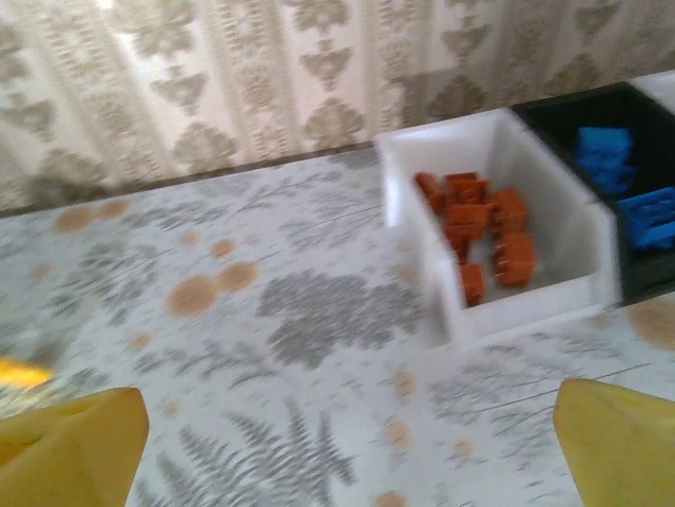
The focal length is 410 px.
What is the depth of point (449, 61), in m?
0.422
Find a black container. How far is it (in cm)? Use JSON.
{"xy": [619, 106], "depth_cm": 36.6}
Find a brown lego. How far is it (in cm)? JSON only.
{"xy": [514, 258], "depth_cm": 30.6}
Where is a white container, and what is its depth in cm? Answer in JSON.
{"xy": [575, 280], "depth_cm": 27.7}
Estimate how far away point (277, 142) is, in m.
0.450
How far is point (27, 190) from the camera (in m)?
0.433
